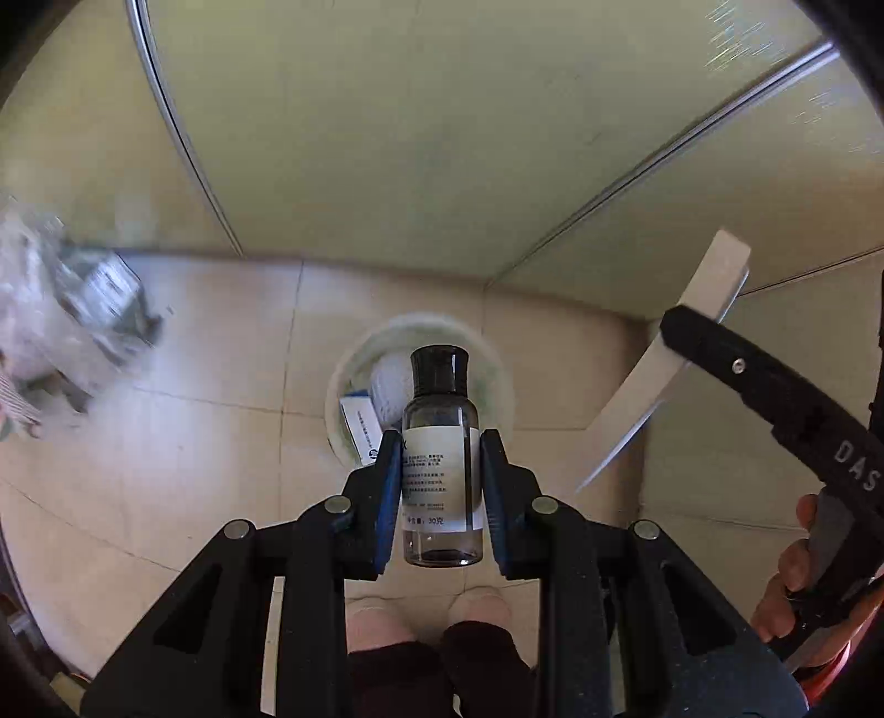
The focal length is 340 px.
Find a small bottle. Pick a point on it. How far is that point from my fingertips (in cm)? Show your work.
Where the fingertips would meet: at (442, 445), depth ≈ 13.1 cm
Small bottle: at (440, 422), depth ≈ 10.8 cm
Ahead = object depth - fingertip depth = 10.8 - 13.1 = -2.3 cm
Right of the fingertips ≈ -0.1 cm
Down from the fingertips ≈ -1.4 cm
Total distance = sqrt(ahead^2 + right^2 + down^2) = sqrt((-2.3)^2 + (-0.1)^2 + (-1.4)^2) = 2.7 cm
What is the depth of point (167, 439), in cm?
32.6
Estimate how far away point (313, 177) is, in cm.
28.5
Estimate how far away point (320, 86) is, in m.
0.174
